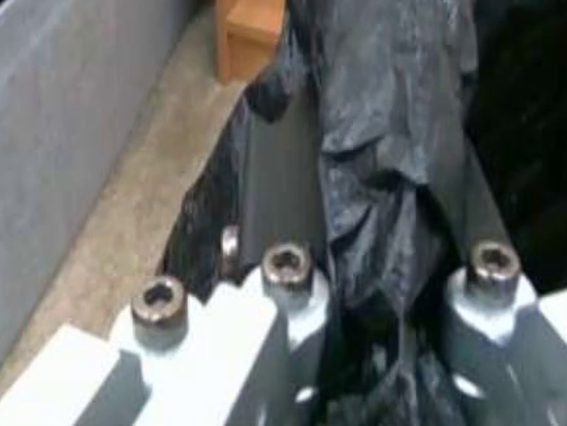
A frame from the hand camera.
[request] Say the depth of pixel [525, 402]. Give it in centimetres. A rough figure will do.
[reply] 9 cm, roughly.
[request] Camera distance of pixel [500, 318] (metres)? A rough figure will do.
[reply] Depth: 0.10 m.
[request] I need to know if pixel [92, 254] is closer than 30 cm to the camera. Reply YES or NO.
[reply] NO
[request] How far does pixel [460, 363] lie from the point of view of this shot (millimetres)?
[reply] Roughly 100 mm from the viewpoint.
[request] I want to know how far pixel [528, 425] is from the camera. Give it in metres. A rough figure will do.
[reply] 0.09 m from the camera.
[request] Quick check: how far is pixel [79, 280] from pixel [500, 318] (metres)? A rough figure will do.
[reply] Around 0.55 m, point to point.
